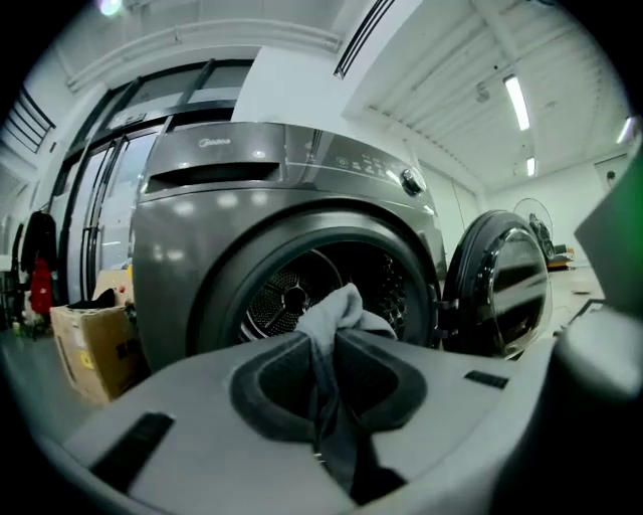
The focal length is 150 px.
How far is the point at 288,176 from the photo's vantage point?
0.589ft

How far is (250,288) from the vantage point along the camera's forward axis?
166 millimetres

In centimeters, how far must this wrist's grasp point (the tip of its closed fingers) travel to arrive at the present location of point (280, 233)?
12.6

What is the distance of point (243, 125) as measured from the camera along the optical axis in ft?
0.559

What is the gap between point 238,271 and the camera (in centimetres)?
16.2

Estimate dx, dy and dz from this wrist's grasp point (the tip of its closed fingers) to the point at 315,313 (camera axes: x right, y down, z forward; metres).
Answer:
(-0.013, -0.013, -0.008)

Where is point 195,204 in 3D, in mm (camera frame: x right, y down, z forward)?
(-146, -58, 138)

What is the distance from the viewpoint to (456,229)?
2363 millimetres

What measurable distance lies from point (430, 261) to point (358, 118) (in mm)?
2167

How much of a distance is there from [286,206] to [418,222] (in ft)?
0.849

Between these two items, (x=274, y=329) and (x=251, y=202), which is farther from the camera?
(x=274, y=329)

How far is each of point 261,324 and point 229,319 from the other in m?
0.500

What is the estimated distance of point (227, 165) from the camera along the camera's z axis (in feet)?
0.516

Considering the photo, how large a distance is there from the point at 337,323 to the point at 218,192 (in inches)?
7.27

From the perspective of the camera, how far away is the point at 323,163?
201 millimetres

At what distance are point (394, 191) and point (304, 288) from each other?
0.536 meters

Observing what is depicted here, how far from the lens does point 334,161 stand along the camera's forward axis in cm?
20.8

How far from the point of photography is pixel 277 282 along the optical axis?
0.628 m

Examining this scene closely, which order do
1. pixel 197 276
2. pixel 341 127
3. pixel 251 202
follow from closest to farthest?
pixel 197 276
pixel 251 202
pixel 341 127

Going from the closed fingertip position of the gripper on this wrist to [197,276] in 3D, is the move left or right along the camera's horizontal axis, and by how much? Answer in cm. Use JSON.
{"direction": "left", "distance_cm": 14.2}

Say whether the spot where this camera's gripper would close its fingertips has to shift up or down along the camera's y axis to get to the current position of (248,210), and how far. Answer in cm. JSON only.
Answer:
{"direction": "up", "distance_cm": 10.4}

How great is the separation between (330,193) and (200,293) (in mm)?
198

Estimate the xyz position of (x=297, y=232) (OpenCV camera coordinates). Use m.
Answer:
(-0.034, -0.030, 0.195)

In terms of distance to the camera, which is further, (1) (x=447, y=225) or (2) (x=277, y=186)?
(1) (x=447, y=225)

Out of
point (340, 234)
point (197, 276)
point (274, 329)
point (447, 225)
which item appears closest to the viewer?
point (197, 276)

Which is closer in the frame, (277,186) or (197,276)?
(197,276)

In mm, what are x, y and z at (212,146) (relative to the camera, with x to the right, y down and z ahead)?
(-152, -150, 152)
